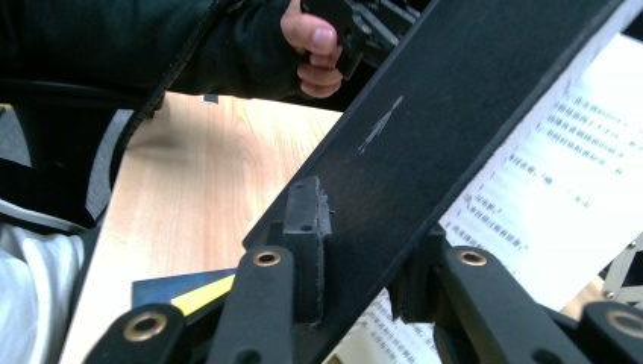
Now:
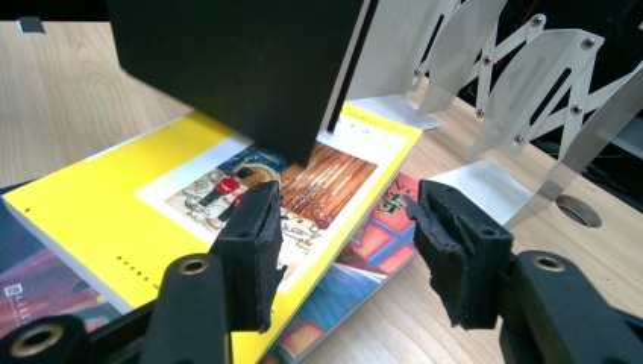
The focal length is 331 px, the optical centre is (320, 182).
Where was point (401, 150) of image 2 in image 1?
hidden
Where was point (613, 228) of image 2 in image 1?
out of view
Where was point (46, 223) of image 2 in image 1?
hidden
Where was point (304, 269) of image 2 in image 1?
out of view
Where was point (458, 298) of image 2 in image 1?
on the gripper
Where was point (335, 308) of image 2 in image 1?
out of view
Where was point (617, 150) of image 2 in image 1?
out of view
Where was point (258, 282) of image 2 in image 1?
on the gripper
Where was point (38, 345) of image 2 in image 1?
on the gripper
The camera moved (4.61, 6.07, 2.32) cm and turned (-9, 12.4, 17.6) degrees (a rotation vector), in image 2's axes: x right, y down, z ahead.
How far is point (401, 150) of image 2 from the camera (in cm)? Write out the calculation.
In image 1: hidden, so can't triangulate
Depth by eye ≈ 23.6 cm
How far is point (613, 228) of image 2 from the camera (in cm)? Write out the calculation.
In image 1: out of view, so can't triangulate
Depth by eye ≈ 35.1 cm
